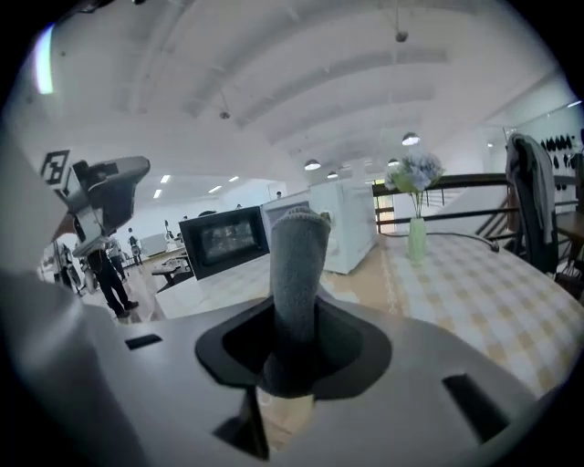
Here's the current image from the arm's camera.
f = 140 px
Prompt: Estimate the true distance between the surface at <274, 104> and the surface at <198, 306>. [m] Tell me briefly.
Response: About 4.22m, straight-line.

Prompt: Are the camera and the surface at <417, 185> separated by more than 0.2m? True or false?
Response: true

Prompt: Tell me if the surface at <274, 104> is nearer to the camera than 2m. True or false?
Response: false

